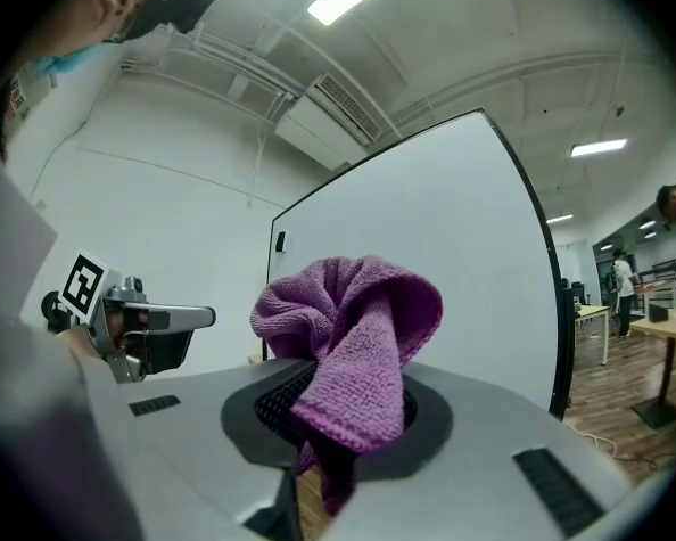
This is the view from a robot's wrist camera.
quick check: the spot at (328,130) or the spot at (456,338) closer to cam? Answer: spot at (456,338)
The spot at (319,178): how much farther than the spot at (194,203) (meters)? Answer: 1.02
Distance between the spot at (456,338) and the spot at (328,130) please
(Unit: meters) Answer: 1.99
